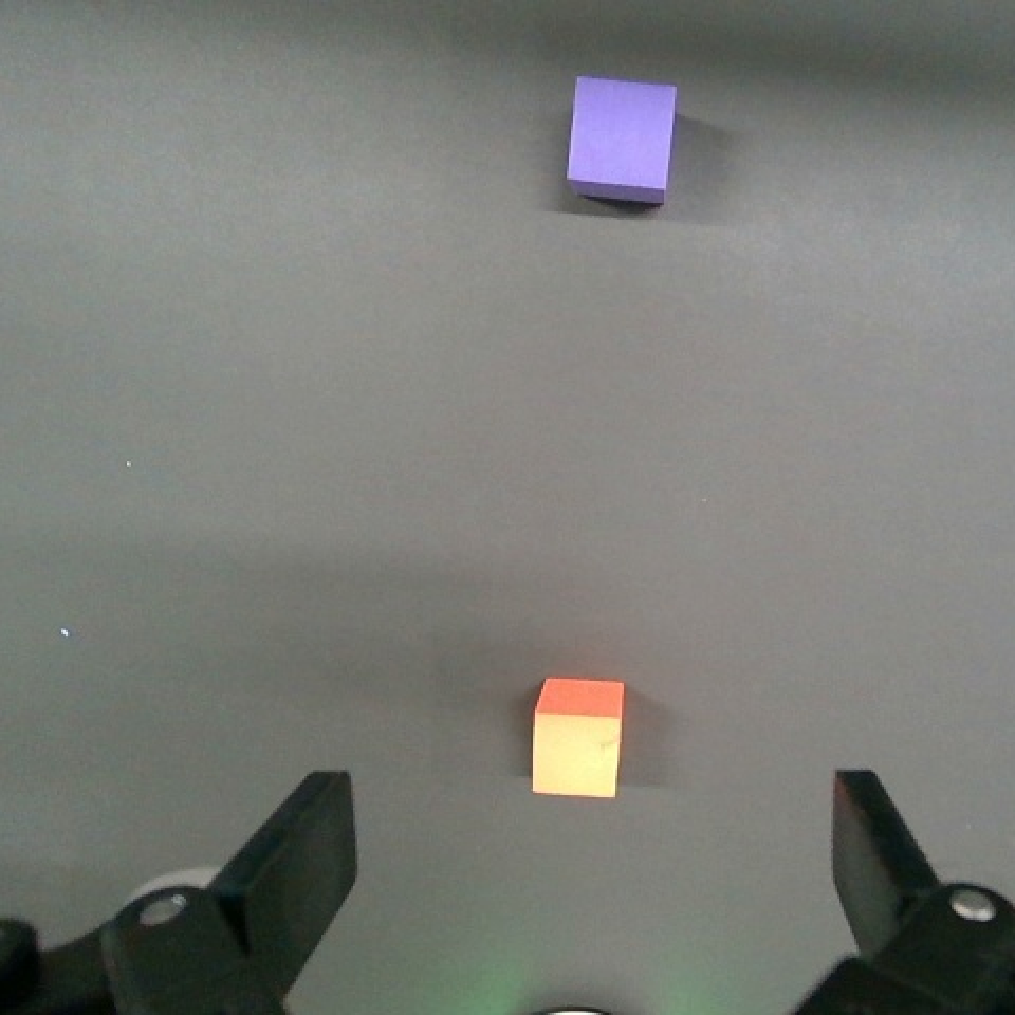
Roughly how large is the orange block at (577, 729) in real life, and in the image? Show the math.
Actual size: about 8.4 cm
Opposite edges: (574, 795), (580, 679)
Apparent size = sqrt((580 - 574)^2 + (795 - 679)^2) = 116 px
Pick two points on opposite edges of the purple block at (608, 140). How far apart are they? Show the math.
Actual size: about 6.3 cm
Opposite edges: (570, 136), (673, 149)
Apparent size = sqrt((673 - 570)^2 + (149 - 136)^2) = 104 px
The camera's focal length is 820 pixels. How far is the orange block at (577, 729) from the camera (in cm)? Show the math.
Distance from the camera = focal length * actual size / apparent size = 820 * 8.4 / 116 = 59.4 cm
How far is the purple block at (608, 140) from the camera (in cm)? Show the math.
Distance from the camera = focal length * actual size / apparent size = 820 * 6.3 / 104 = 49.7 cm
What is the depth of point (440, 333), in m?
0.58
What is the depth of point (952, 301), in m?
0.56
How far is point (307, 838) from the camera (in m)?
0.13
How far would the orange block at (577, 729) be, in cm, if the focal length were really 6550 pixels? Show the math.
Distance from the camera = focal length * actual size / apparent size = 6550 * 8.4 / 116 = 474.3 cm
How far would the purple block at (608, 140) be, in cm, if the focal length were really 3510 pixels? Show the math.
Distance from the camera = focal length * actual size / apparent size = 3510 * 6.3 / 104 = 212.6 cm
